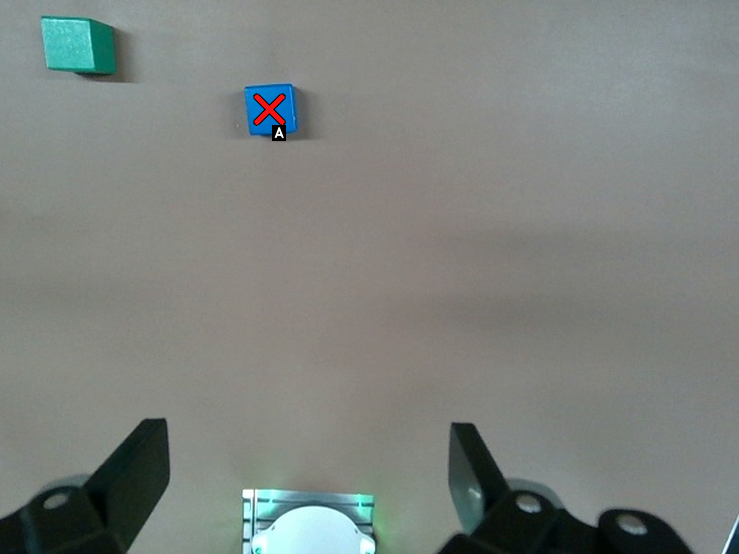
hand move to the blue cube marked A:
0.066 m to the left, 0.176 m up, 0.358 m forward.
